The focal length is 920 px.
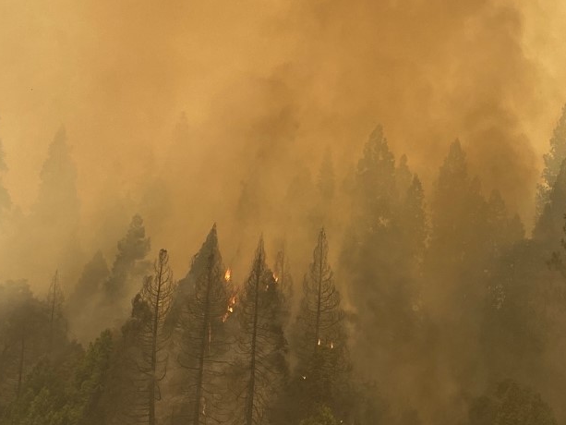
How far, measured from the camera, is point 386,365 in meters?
63.4

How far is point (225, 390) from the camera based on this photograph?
58.9 m

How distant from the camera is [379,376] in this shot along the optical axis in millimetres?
61920

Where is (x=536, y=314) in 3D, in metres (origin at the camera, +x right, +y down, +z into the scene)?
(18.61, 7.44, 65.63)

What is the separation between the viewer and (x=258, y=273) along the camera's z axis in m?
62.0

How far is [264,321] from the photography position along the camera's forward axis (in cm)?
6051

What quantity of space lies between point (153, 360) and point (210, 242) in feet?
29.2

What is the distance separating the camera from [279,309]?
203 feet

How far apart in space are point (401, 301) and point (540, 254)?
13.6m

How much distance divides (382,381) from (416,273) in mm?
16411

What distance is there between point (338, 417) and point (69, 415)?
1622cm

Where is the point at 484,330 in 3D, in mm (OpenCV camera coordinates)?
(15174, 8859, 67944)

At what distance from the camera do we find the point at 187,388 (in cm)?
6022

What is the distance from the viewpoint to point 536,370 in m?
61.3

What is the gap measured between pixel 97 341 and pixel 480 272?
31995 mm

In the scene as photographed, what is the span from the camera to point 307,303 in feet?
207

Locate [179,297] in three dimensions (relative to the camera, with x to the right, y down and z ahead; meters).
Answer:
(-6.93, 6.06, 65.68)

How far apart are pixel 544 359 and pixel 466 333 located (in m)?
7.70
